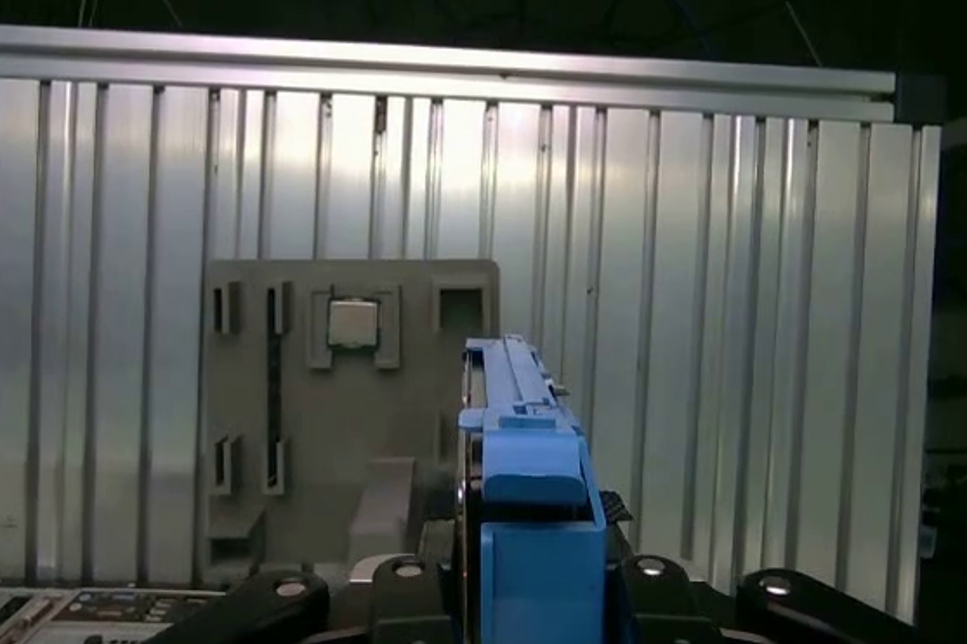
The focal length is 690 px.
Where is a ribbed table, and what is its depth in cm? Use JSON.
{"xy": [702, 353], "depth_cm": 50.7}
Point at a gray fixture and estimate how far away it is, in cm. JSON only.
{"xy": [294, 440], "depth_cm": 48.7}
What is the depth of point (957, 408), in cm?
95.8
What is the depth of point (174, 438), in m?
0.492
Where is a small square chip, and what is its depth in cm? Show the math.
Pixel: (358, 325)
Opposite edges: (328, 324), (377, 324)
Apparent size = 377 - 328 = 49 px
Real size: about 3.4 cm
Depth = focal length * real size / apparent size = 690 * 3.4 / 49 = 47.9 cm
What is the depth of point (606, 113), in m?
0.502
